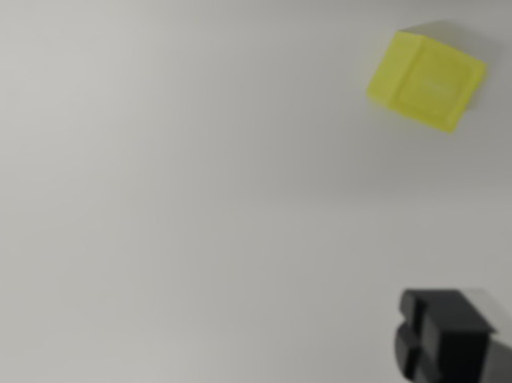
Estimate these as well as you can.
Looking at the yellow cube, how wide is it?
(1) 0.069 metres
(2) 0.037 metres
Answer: 1
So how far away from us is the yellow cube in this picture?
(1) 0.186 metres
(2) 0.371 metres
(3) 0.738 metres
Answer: 2
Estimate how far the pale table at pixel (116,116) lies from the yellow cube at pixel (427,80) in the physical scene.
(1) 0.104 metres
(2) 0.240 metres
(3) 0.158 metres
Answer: 2
